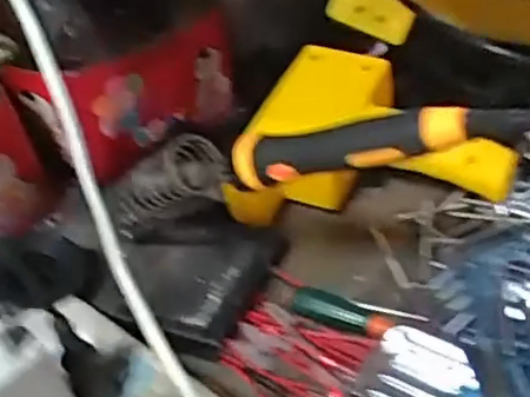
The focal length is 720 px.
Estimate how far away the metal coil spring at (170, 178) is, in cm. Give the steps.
Endpoints: (112, 207), (227, 161)
Actual size ≈ 6.1 cm
Size in pixels = √((227 − 112)² + (207 − 161)²) = 124 px
Distance from the camera = focal length × actual size ÷ size in pixels = 720 × 6.1 ÷ 124 = 35.4 cm
